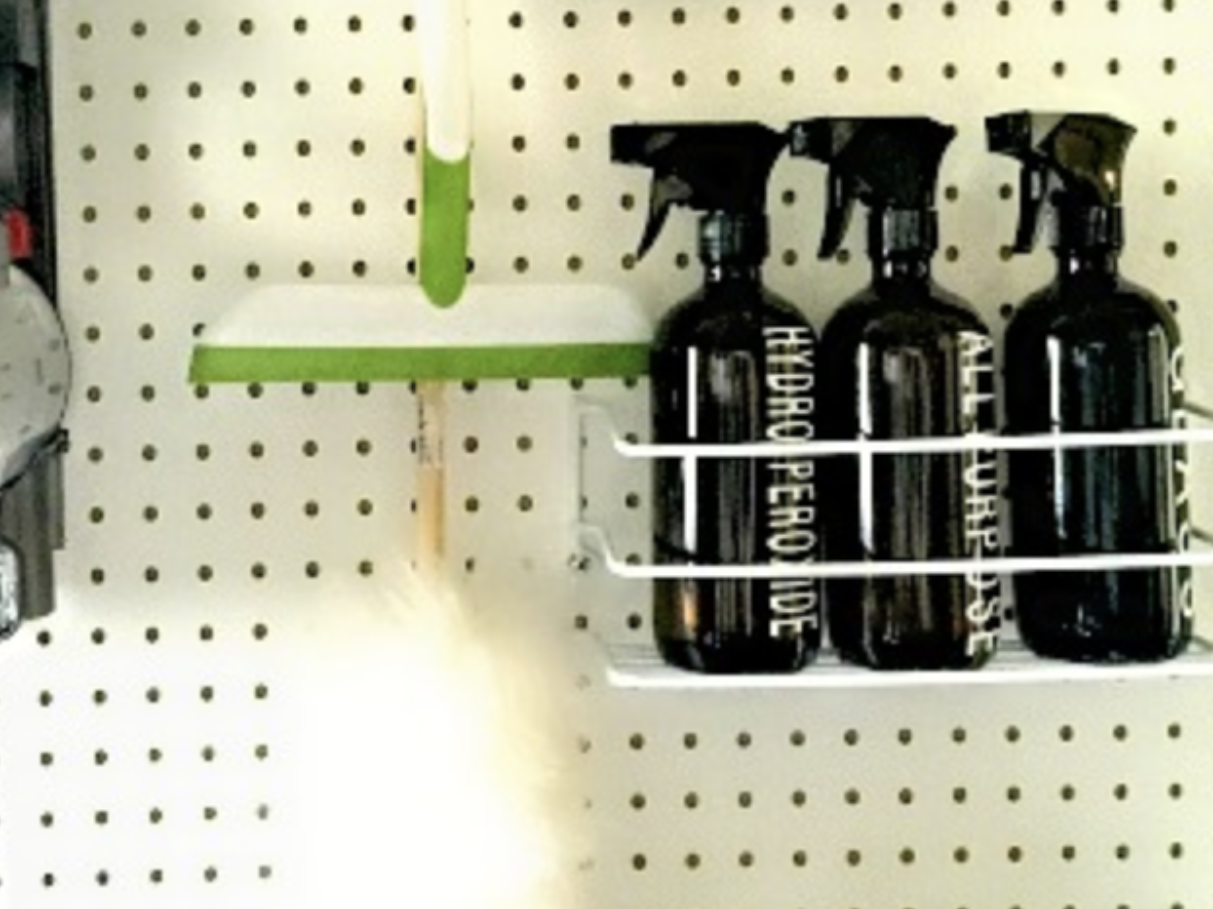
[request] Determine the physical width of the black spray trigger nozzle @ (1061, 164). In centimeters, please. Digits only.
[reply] 6.1
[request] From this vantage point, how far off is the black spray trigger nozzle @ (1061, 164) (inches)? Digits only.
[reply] 53.2
